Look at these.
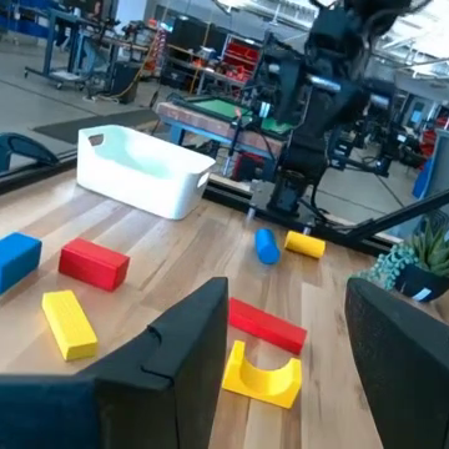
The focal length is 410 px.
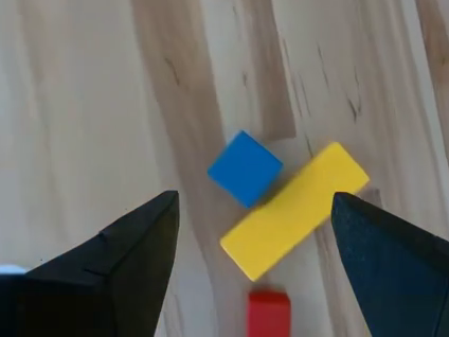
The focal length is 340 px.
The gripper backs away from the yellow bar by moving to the left.
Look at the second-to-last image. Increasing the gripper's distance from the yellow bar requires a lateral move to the right.
